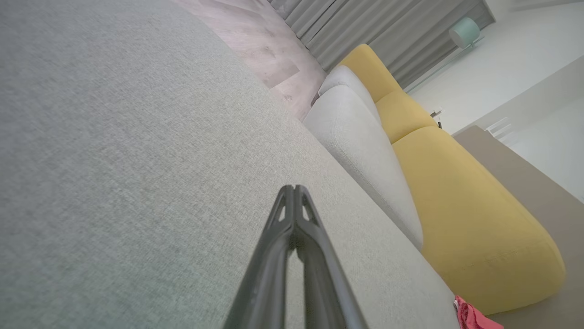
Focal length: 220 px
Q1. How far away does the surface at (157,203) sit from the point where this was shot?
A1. About 14.0 centimeters.

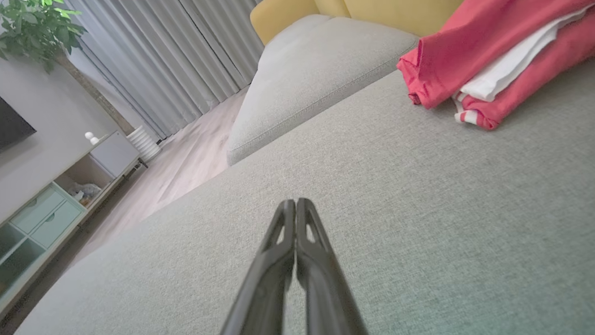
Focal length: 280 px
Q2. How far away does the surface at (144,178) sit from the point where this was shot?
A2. About 260.0 centimeters.

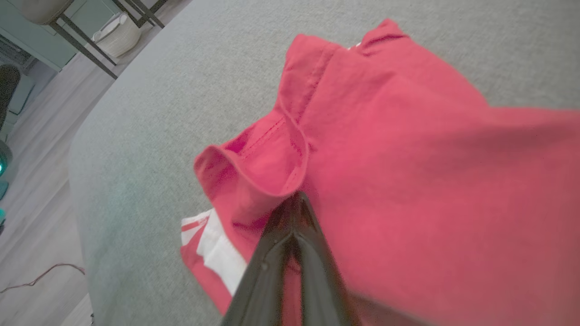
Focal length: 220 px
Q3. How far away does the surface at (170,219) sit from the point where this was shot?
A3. About 18.3 centimeters.

